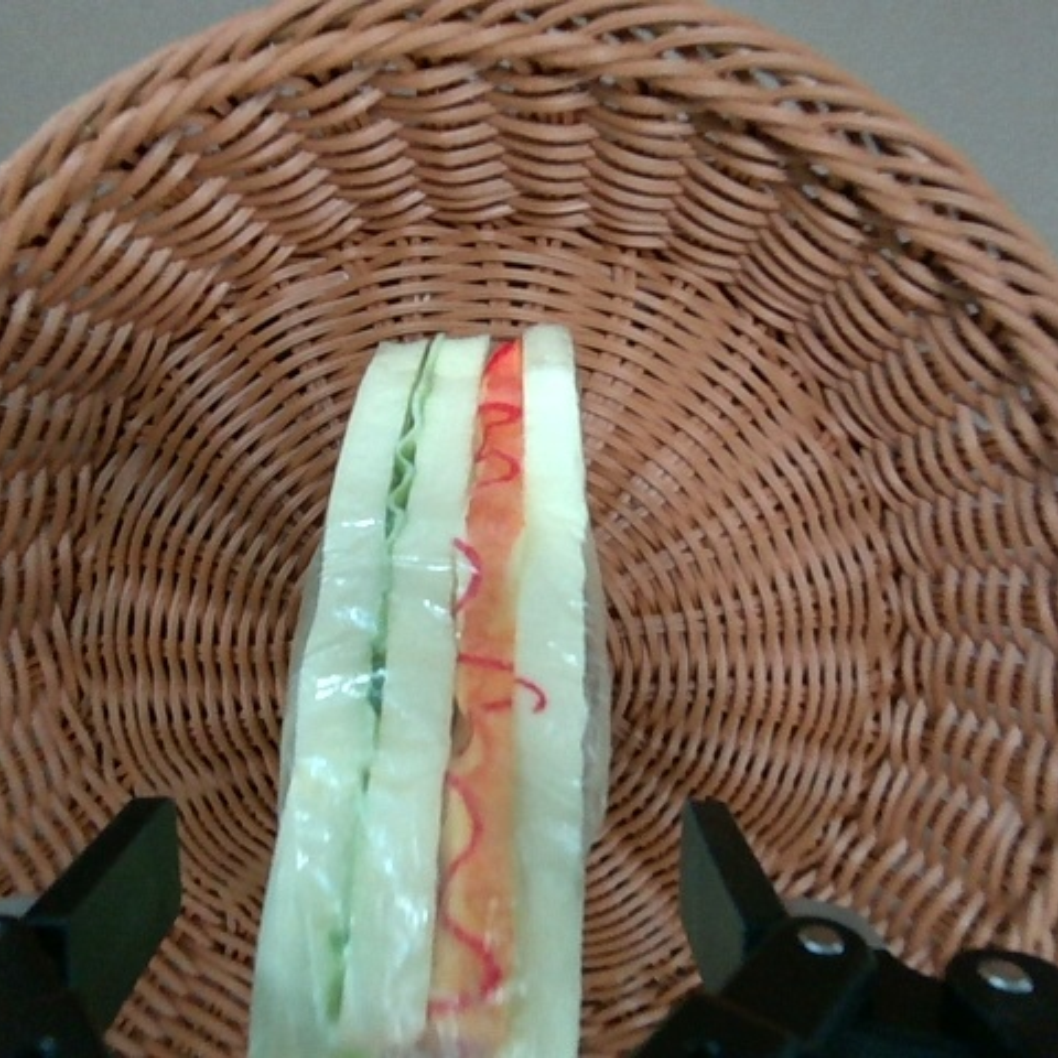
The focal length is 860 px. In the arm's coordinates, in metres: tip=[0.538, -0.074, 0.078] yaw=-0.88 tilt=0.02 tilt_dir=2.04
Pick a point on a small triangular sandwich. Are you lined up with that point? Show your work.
Small triangular sandwich: pixel (439, 730)
Spot straight below the gripper: (436, 814)
Error right in the image ≈ 0.003 m
Error up in the image ≈ 0.026 m
Image right, in the arm's axes = (cos(yaw), sin(yaw)) = (cos(-0.88), sin(-0.88)) = (0.637, -0.771)
Image up, in the arm's axes = (-sin(yaw), cos(yaw)) = (0.771, 0.637)
Move = error right × image right + error up × image up = 0.003 × (0.637, -0.771) + 0.026 × (0.771, 0.637) = (0.022, 0.014) m
Goal = tip + move = (0.538, -0.074) + (0.022, 0.014) = (0.560, -0.060) m
Distance to move = √(0.022² + 0.014²) = 0.026 m
Lined up (within 0.02 m)? 0.026 ≥ 0.02, so no
